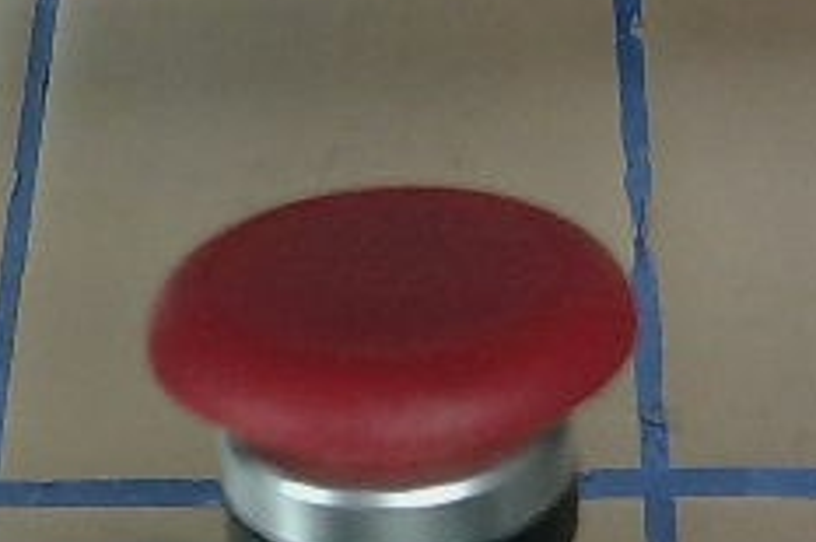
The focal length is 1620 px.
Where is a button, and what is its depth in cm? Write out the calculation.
Position in the image: (390, 340)
Opposite edges: (152, 339), (632, 339)
Size in the image = 632 - 152 = 480 px
True size ~ 3.9 cm
Distance from the camera = focal length * true size / size in the image = 1620 * 3.9 / 480 = 13.2 cm
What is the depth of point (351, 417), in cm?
12.2
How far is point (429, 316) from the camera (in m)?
0.129
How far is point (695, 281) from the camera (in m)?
0.572
